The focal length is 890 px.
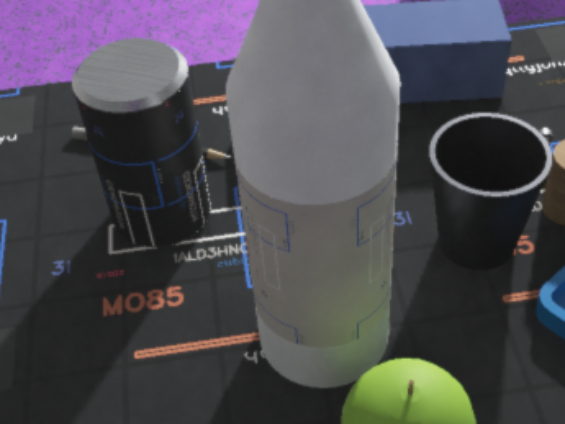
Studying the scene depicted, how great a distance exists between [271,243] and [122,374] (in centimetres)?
15.1

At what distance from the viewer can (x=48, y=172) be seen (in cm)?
63.1

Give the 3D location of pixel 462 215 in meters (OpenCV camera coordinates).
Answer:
(0.103, 0.002, 0.507)

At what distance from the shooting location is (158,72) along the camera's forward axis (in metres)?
0.50

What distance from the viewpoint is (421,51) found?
623 millimetres

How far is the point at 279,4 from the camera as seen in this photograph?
1.125ft

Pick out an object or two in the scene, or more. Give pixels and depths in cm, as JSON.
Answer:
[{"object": "can", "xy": [144, 139], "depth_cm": 50.4}, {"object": "cup", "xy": [485, 166], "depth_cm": 55.1}]

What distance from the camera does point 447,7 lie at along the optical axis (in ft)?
2.13

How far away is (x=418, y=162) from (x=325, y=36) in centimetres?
28.4

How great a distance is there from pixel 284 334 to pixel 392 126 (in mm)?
143

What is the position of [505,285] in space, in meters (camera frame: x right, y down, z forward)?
(0.136, 0.045, 0.538)

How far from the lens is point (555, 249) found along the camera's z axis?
55.4 cm

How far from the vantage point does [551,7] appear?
2.09 metres

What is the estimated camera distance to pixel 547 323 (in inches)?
20.18
